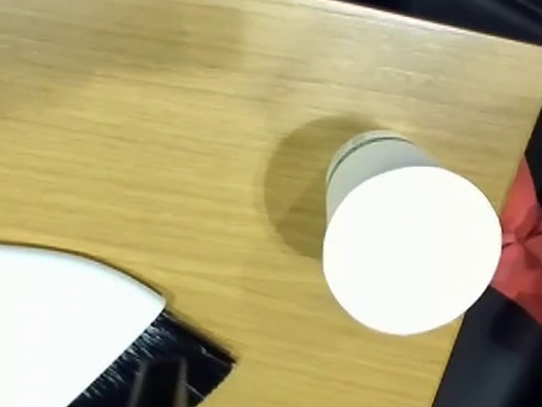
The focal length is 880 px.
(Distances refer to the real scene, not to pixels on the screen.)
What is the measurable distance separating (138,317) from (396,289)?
0.166 metres

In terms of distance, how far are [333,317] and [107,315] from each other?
14.5cm

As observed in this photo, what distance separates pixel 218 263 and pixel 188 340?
5.2 cm

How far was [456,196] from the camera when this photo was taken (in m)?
0.432

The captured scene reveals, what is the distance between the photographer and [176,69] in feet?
1.642

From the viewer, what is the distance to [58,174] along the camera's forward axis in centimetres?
51.8

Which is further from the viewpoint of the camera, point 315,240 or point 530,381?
point 530,381

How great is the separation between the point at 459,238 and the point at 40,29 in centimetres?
25.1

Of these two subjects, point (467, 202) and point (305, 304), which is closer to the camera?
point (467, 202)

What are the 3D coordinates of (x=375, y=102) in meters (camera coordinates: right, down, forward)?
(0.060, -0.057, 0.517)

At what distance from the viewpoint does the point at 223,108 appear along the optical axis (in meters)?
0.510

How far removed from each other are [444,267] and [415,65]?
0.129 meters

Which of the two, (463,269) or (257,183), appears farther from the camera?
(257,183)

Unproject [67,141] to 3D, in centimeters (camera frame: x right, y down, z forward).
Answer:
(-11.7, -3.5, 51.1)

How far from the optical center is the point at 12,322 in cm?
52.5

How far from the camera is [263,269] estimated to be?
0.549 meters

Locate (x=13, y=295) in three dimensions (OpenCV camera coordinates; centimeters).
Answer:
(-15.4, 5.6, 52.1)

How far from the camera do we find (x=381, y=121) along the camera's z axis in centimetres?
52.1

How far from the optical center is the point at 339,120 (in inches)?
20.39

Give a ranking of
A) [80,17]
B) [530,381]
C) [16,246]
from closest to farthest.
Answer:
[80,17]
[16,246]
[530,381]

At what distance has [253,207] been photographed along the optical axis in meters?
0.534

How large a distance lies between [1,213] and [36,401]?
0.119 metres

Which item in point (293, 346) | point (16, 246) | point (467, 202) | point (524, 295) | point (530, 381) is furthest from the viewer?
point (530, 381)
